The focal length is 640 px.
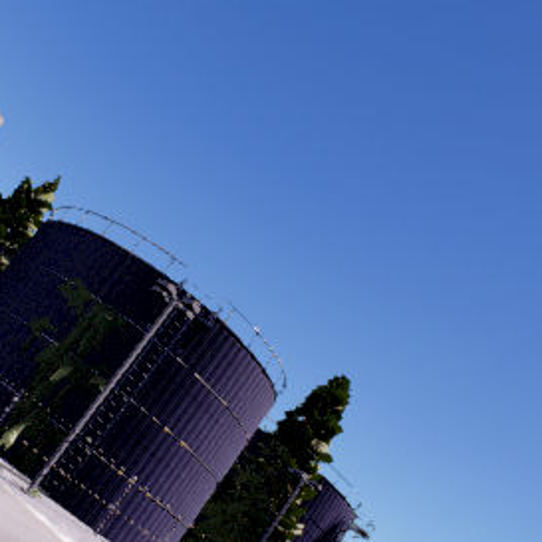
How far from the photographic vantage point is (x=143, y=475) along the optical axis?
99.4 ft

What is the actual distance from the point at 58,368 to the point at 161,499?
8699mm

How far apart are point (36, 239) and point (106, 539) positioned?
17359 millimetres

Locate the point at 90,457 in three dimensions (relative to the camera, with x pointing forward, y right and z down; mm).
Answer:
(28812, -8804, 9051)

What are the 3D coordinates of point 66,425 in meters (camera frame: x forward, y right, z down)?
(28.65, -9.92, 7.48)

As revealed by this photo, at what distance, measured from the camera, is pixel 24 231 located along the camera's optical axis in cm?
4187

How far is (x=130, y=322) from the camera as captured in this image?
31080 mm

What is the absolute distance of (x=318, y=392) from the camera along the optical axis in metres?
45.2

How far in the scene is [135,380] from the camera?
30450 millimetres

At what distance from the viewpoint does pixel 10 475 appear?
941 inches

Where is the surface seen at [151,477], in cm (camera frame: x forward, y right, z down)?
(3060, -613, 1049)

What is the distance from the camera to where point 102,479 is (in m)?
29.0

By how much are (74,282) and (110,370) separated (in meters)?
5.12

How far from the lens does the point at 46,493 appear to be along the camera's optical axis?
2749cm

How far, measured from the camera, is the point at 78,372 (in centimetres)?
2960
